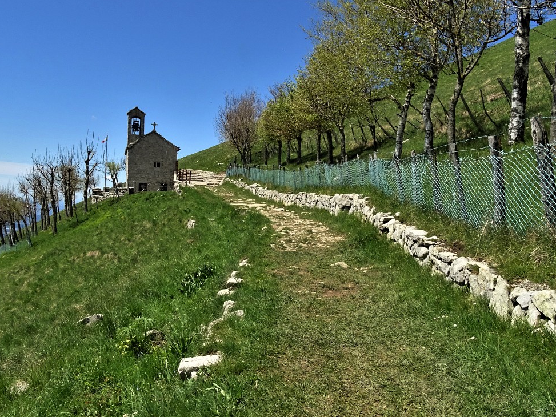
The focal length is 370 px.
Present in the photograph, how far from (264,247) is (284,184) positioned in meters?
16.2

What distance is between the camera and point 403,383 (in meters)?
4.05

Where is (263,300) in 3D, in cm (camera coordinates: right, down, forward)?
(-28, 166, 652)

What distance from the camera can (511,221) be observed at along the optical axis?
6.67 m

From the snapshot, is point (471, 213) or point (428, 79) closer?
point (471, 213)

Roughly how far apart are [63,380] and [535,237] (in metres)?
7.79

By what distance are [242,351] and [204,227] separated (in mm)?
12864

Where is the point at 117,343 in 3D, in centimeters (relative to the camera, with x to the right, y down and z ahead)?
(-307, 256, 674)

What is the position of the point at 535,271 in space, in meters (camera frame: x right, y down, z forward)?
(3.40, 0.84, 5.08)

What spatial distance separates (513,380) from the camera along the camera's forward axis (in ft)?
12.5

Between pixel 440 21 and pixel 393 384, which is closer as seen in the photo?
pixel 393 384

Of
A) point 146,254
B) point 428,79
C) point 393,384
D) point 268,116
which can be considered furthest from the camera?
point 268,116

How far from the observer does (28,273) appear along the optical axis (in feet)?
75.3

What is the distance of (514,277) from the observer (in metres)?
5.28

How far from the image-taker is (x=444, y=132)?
77.8 ft

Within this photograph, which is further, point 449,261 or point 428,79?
point 428,79

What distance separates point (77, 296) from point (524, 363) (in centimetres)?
1469

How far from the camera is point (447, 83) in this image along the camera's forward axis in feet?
129

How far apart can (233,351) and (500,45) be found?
5472 centimetres

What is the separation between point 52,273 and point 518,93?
23.1 m

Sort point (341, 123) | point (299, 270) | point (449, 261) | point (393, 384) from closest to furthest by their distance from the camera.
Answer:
point (393, 384), point (449, 261), point (299, 270), point (341, 123)

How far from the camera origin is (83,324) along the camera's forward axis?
28.7ft

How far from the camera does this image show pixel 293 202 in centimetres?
2142
